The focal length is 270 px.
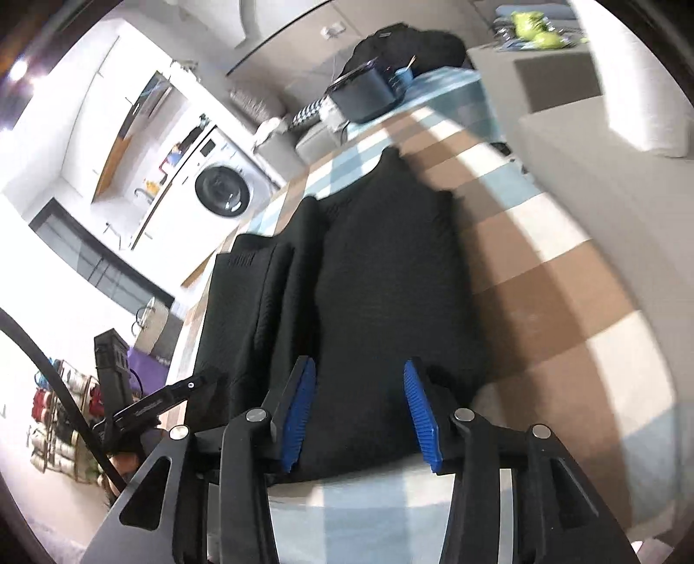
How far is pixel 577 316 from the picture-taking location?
0.106m

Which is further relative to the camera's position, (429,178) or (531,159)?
(429,178)

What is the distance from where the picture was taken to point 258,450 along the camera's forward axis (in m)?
0.062

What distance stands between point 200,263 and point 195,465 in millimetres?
3281

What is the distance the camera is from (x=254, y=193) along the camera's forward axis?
6.796ft

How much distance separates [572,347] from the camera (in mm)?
101

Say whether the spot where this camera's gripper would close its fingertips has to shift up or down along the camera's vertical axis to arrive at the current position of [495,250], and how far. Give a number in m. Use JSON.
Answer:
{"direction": "up", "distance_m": 0.069}

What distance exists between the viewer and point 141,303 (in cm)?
248.8

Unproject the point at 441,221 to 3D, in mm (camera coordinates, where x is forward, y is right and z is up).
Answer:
(190, 64, 59)

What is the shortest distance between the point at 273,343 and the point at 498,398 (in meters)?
0.192

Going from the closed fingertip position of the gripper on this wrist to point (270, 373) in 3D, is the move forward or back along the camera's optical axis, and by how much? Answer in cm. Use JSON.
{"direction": "forward", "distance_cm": 9.1}

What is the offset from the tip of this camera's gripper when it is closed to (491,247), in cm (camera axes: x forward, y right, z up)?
(3.6, 9.2, 7.2)

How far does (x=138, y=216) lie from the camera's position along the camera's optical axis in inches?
97.95

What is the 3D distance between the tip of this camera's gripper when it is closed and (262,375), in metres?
0.127

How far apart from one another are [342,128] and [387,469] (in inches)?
70.37

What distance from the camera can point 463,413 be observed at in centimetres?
7.4

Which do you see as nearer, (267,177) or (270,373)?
(270,373)

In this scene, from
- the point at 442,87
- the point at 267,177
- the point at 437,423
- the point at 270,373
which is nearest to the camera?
the point at 437,423

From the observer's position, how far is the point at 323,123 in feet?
5.071

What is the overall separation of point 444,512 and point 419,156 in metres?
0.353

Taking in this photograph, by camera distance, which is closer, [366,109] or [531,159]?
[531,159]

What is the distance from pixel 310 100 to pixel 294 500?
2.695 m

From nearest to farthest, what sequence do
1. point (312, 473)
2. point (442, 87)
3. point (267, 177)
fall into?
point (312, 473), point (442, 87), point (267, 177)

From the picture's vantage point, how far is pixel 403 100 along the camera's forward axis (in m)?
0.871

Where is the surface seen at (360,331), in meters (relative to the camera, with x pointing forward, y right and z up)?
(0.185, 0.001, -0.023)

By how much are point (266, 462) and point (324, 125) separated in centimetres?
191.7

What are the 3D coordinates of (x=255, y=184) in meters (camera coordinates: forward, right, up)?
(2.008, -0.881, 0.978)
